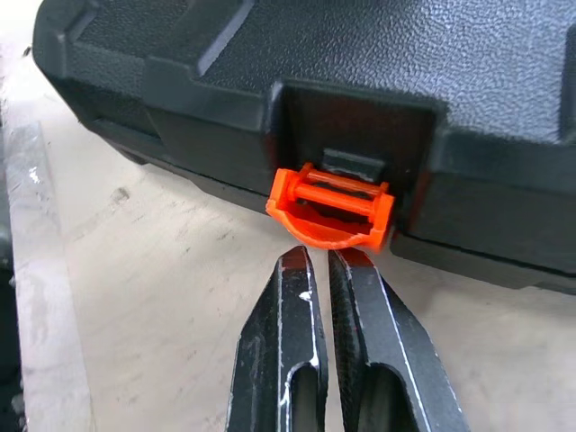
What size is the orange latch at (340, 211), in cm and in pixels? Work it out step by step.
True span ≈ 2.8 cm
Endpoints: (270, 194), (388, 224)
Span in the image = √((388 − 270)² + (224 − 194)²) = 122 px
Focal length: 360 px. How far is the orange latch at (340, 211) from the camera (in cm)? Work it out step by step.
Depth = focal length × true span ÷ span in the image = 360 × 2.8 ÷ 122 = 8.3 cm
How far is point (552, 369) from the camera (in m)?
0.091
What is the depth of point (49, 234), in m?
0.152
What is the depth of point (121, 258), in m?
0.140
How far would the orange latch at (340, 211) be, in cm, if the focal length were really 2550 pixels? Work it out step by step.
Depth = focal length × true span ÷ span in the image = 2550 × 2.8 ÷ 122 = 58.5 cm
